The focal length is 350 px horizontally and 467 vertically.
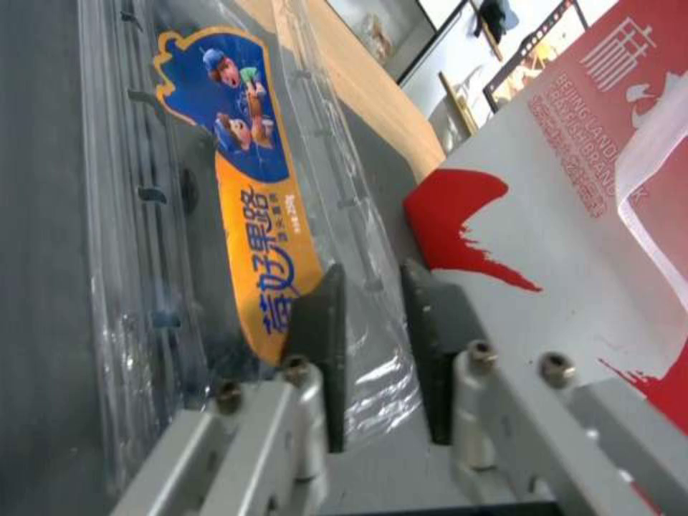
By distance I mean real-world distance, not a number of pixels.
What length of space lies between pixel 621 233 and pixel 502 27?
3.131 m

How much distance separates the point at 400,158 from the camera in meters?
0.469

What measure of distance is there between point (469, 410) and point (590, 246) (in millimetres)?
239

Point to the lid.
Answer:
(236, 187)

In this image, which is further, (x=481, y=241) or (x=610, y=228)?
(x=481, y=241)

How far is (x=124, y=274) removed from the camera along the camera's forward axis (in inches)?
4.87

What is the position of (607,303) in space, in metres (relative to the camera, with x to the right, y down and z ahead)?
(0.198, 0.024, 0.258)

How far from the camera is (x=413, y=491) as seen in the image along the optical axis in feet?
0.636

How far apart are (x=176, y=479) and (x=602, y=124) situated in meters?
0.329

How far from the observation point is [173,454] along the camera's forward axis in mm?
70

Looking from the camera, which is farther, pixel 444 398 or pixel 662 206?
pixel 662 206

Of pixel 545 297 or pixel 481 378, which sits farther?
pixel 545 297

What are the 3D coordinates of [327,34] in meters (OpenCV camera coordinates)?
(-0.021, -0.232, 0.471)

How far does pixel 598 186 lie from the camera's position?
0.264 metres

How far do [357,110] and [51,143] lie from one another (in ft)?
1.094

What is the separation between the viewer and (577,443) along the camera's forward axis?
0.204 ft

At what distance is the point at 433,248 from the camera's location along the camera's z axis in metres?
0.357

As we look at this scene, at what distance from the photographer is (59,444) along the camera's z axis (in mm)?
94
